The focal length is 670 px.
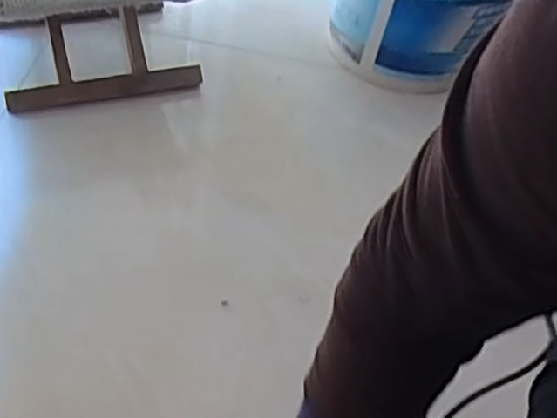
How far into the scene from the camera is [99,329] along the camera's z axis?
695mm

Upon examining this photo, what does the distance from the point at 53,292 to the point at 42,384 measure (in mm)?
109

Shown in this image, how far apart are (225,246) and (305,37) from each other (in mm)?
522

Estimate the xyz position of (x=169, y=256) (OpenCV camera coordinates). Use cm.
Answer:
(-12.7, 5.5, 76.8)

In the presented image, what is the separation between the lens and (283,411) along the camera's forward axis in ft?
2.158

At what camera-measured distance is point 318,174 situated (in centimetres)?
85.7

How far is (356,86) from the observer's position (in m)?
0.986

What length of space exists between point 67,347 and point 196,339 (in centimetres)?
13.6

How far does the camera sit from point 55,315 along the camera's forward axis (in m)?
0.690

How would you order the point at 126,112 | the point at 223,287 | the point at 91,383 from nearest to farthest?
the point at 91,383 → the point at 223,287 → the point at 126,112

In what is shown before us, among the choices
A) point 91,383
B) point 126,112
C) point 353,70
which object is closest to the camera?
point 91,383

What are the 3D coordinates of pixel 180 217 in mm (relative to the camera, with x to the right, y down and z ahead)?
(-123, 10, 820)

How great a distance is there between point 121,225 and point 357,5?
442mm

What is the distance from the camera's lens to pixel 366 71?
1.003 m

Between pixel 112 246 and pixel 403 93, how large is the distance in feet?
1.501

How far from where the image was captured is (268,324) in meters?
0.722

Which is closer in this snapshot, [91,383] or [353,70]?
[91,383]

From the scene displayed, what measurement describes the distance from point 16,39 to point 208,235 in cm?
43.8

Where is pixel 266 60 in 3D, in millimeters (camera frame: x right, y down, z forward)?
(-22, -222, 1018)

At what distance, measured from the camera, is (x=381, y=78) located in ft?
3.254

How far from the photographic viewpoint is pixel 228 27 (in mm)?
1105

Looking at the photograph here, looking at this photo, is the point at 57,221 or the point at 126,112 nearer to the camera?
the point at 57,221

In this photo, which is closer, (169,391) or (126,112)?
(169,391)
